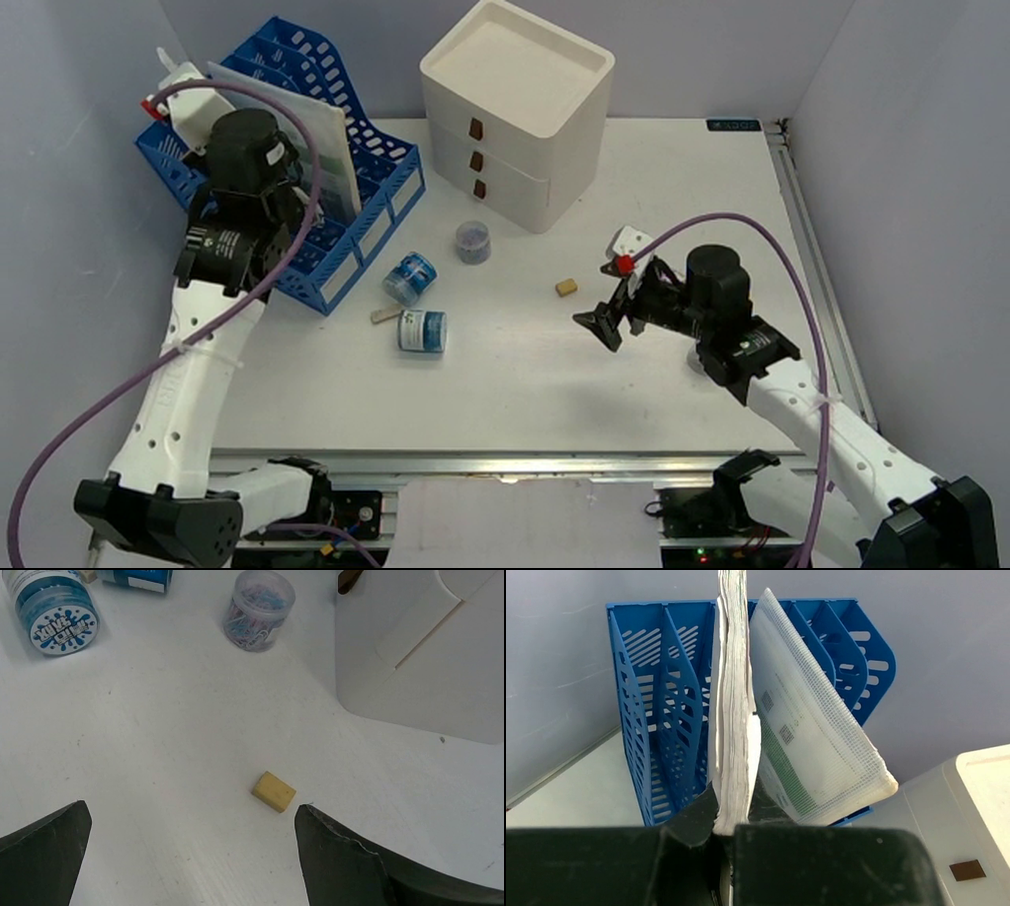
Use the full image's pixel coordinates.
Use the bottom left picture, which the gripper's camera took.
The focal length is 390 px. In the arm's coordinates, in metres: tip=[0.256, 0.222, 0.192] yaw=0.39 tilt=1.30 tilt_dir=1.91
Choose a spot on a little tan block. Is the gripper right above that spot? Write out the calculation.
Little tan block: at (274, 792)
Going straight down, the gripper lands at: (164, 877)
Offset right in the picture ≈ 0.089 m
Offset up in the picture ≈ 0.073 m
Picture right, in the arm's axes = (cos(yaw), sin(yaw)) = (cos(0.39), sin(0.39)) = (0.925, 0.380)
Picture up, in the arm's axes = (-sin(yaw), cos(yaw)) = (-0.380, 0.925)
Move = offset right × picture right + offset up × picture up = 0.089 × (0.925, 0.380) + 0.073 × (-0.380, 0.925) = (0.055, 0.101) m
Goal = tip + move = (0.256, 0.222) + (0.055, 0.101) = (0.311, 0.323) m
Distance to move = √(0.055² + 0.101²) = 0.115 m
Lined up (within 0.02 m)? 0.115 ≥ 0.02, so no
